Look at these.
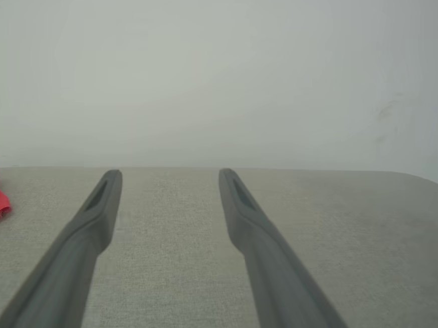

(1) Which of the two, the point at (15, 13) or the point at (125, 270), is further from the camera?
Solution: Probably the point at (15, 13).
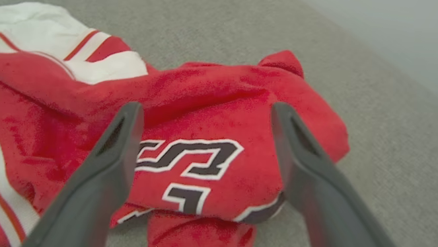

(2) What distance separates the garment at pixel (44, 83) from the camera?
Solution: Estimated at 18 centimetres.
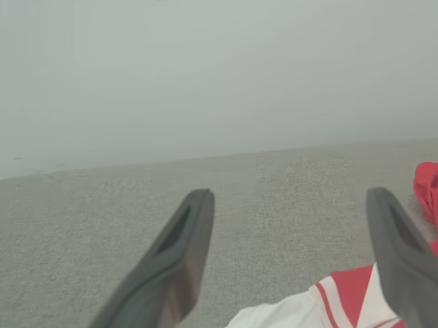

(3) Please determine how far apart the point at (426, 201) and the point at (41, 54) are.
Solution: Around 56 centimetres.
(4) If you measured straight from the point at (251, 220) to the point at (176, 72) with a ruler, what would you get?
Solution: approx 34 centimetres
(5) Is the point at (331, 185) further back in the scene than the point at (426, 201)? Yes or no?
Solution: yes
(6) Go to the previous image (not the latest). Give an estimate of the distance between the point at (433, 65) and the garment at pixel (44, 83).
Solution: 53 centimetres or so.
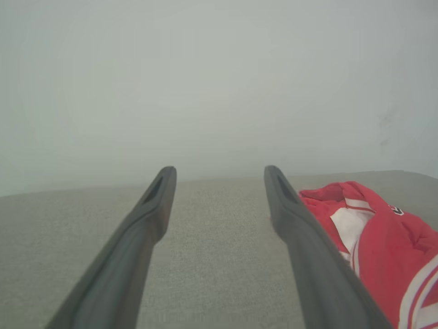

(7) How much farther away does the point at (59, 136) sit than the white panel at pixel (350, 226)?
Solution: Just about 29 centimetres.
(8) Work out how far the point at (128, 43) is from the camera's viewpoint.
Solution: Somewhere near 51 centimetres.
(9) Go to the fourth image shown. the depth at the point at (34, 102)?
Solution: Roughly 53 centimetres from the viewpoint.
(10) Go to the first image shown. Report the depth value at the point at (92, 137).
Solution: Depth: 60 centimetres.
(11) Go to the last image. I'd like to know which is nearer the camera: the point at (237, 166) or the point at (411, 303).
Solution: It looks like the point at (411, 303) is nearer.
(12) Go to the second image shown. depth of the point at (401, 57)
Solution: About 52 centimetres from the camera.
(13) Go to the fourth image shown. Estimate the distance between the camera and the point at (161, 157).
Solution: I'd say 63 centimetres.
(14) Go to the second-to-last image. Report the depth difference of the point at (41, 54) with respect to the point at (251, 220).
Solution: 27 centimetres farther.
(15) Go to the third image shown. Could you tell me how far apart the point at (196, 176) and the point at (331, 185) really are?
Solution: About 15 centimetres.
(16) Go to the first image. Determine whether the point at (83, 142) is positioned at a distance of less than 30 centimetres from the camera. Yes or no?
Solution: no
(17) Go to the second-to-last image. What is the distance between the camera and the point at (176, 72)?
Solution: Around 61 centimetres.
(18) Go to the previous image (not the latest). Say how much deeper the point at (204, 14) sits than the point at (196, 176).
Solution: Approximately 15 centimetres.
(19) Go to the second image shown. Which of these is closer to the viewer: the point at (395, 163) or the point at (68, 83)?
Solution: Going with the point at (68, 83).
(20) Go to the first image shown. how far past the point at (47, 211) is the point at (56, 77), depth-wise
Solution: 22 centimetres farther.
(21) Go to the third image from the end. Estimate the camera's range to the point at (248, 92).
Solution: 19 centimetres.
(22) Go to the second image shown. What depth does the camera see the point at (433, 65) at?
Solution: The depth is 49 centimetres.
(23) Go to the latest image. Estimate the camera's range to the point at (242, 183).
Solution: It's 48 centimetres away.
